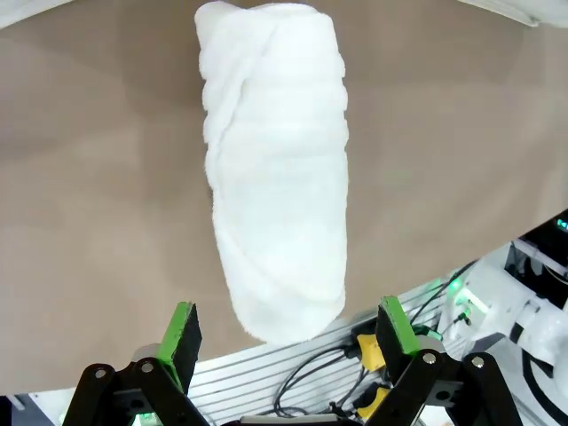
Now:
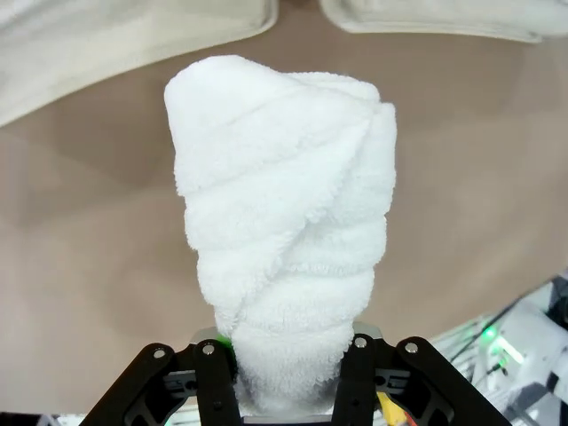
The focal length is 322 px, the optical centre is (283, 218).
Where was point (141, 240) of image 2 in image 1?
[173, 167]
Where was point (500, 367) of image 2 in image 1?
[464, 317]
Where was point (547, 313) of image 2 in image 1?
[506, 269]
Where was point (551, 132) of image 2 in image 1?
[538, 106]
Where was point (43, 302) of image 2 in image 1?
[35, 252]
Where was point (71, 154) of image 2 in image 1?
[93, 62]
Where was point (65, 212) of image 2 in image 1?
[76, 134]
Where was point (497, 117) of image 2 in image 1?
[502, 85]
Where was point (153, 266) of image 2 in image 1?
[183, 199]
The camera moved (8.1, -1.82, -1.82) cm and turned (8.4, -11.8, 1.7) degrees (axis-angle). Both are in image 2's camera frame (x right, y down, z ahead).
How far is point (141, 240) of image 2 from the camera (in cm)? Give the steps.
Same point in image 1: (173, 167)
Lens distortion: too large to triangulate
Estimated depth ≈ 23.5 cm
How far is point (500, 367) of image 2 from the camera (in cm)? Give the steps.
Same point in image 1: (464, 317)
Lens distortion: too large to triangulate
Estimated depth ≈ 50.0 cm
